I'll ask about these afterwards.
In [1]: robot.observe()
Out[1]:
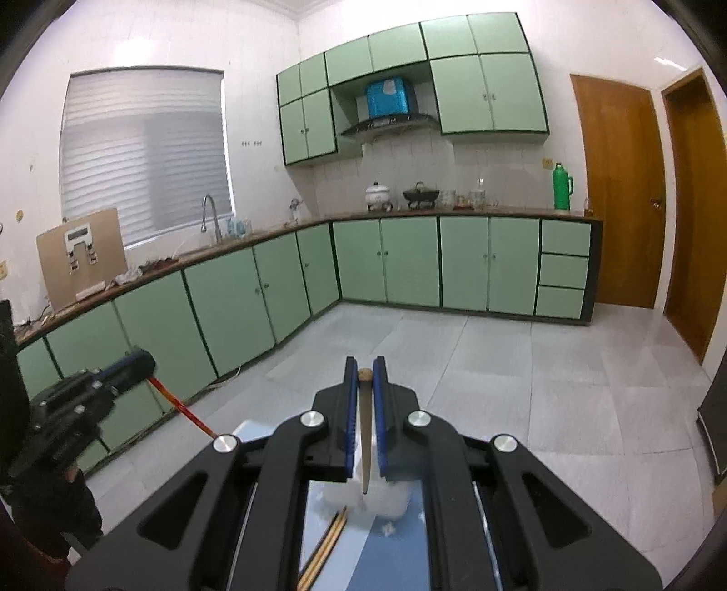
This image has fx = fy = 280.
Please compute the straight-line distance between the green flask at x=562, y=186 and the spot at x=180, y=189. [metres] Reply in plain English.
Going straight from the green flask at x=562, y=186 to the spot at x=180, y=189 covers 2.70 meters.
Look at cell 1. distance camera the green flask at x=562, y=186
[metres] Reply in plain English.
The camera depth at the green flask at x=562, y=186 is 1.39 meters.
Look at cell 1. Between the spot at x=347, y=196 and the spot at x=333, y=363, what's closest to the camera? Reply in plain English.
Of the spot at x=347, y=196 and the spot at x=333, y=363, the one in front from the camera's view is the spot at x=333, y=363.
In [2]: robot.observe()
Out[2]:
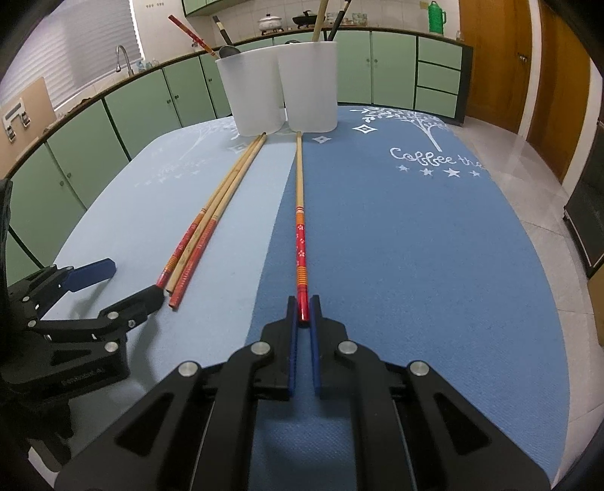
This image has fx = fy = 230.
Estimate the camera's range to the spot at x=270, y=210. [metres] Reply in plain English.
The distance from the camera to the spot at x=270, y=210 comes out to 0.19 meters.
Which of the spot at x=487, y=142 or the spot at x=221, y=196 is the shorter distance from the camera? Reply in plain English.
Weighing the spot at x=487, y=142 against the spot at x=221, y=196 for camera distance, the nearer is the spot at x=221, y=196.
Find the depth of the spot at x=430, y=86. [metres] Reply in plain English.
As far as I can tell, the spot at x=430, y=86 is 1.32 meters from the camera.
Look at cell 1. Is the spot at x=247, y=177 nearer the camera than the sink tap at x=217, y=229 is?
no
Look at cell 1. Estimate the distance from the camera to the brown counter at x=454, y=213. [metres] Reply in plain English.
The z-distance from the camera to the brown counter at x=454, y=213 is 1.81 meters.
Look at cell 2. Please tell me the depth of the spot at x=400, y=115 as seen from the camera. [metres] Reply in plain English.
The spot at x=400, y=115 sits 0.30 meters from the camera.
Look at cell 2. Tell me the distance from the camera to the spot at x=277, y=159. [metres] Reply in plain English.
Seen from the camera, the spot at x=277, y=159 lies at a depth of 0.24 meters.
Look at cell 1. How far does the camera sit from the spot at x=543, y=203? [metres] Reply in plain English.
The estimated depth of the spot at x=543, y=203 from the camera is 1.88 meters.
